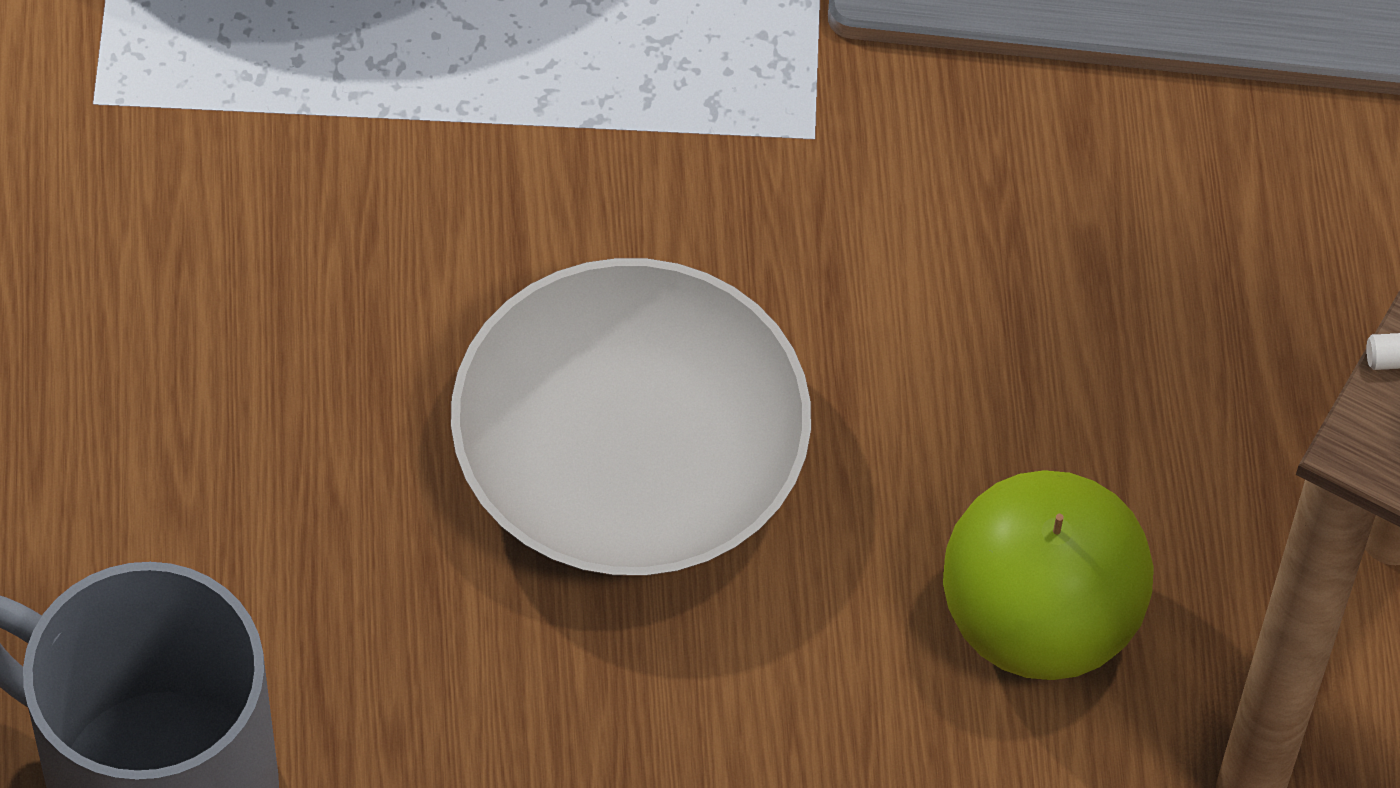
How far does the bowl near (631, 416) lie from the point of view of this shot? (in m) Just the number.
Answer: 1.67
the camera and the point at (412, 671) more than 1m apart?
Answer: Yes
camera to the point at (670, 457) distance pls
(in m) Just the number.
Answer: 1.66
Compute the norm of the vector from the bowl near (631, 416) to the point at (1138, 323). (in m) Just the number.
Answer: 0.18
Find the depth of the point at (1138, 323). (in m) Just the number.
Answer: 1.69
